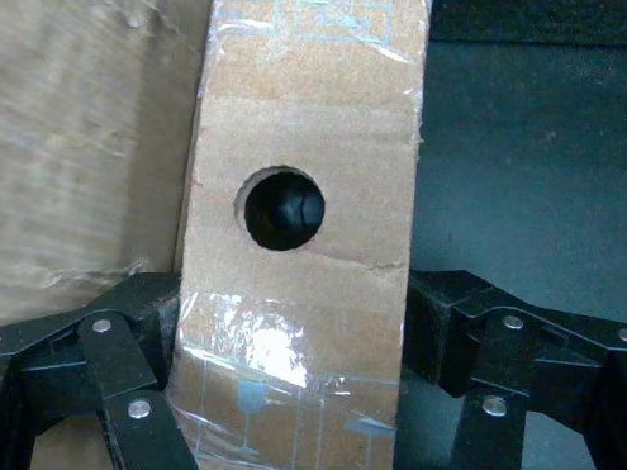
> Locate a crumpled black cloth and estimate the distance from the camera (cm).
Not in this picture
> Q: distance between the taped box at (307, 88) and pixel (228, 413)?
7.8 centimeters
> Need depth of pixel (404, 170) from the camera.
12.9 centimeters
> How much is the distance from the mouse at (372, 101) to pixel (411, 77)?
Not in view
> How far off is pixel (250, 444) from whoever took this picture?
12.4 centimeters
